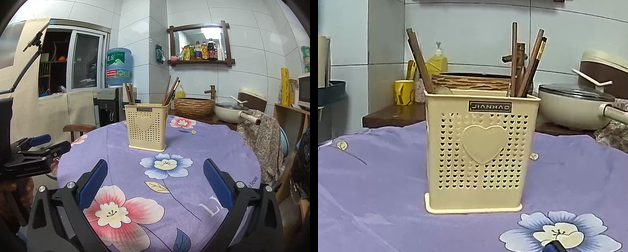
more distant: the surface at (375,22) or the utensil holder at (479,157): the surface at (375,22)
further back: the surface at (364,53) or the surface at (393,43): the surface at (393,43)
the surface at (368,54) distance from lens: 1008 millimeters
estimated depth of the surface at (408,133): 684 millimeters
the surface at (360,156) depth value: 550 millimeters
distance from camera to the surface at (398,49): 1307 millimeters
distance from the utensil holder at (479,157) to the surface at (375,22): 888 millimeters
